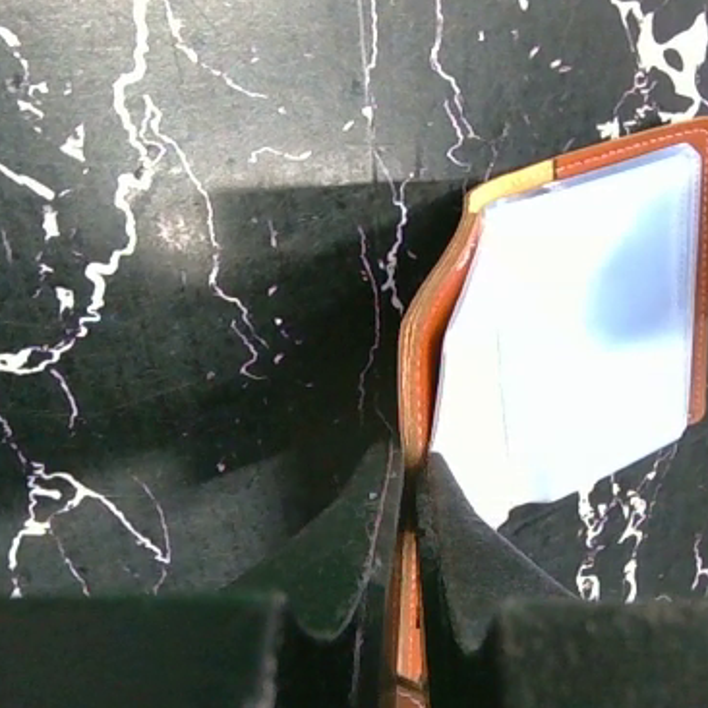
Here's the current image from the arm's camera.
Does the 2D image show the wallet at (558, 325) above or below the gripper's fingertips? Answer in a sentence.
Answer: The wallet at (558, 325) appears above the gripper's fingertips in the 2D image.
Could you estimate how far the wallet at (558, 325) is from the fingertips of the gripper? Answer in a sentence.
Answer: The distance from the fingertips to the wallet at (558, 325) is 7.1 cm.
